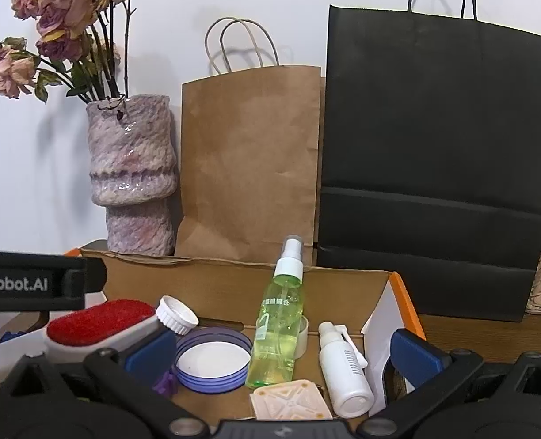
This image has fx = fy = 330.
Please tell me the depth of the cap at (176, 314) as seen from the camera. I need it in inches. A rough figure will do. roughly 11 inches
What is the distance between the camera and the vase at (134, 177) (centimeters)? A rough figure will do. roughly 41 centimeters
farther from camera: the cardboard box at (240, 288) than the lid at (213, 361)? yes
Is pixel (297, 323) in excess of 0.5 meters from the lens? no
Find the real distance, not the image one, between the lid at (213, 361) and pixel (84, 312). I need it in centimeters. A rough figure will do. roughly 12 centimeters
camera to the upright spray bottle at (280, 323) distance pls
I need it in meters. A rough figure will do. roughly 0.22 meters
